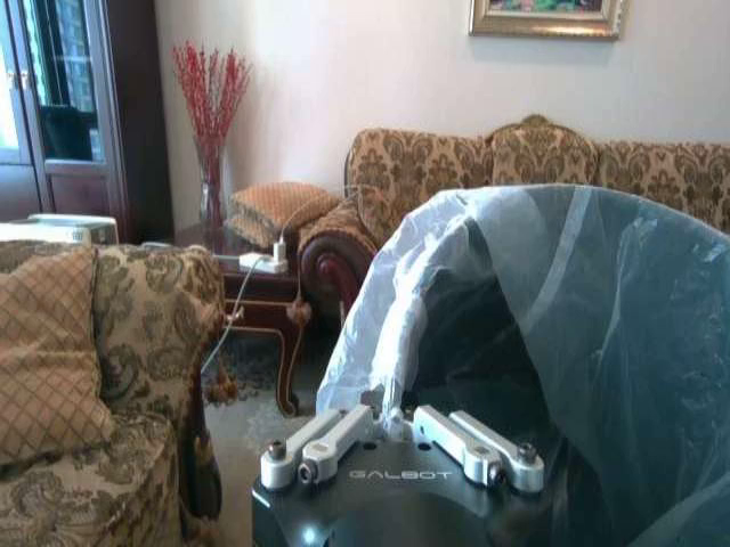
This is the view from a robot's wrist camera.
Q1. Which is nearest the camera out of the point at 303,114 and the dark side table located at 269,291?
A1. The dark side table located at 269,291 is in front.

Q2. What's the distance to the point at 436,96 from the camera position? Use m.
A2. Its depth is about 2.10 meters.

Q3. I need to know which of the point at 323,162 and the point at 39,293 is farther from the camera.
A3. The point at 323,162, by depth.

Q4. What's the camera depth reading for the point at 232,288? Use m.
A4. The point at 232,288 sits about 1.47 meters away.

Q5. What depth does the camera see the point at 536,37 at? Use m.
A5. About 2.04 meters from the camera.

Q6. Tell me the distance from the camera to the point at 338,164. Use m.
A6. Roughly 2.18 meters from the viewpoint.

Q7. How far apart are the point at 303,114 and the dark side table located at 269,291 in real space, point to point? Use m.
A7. About 1.01 meters.

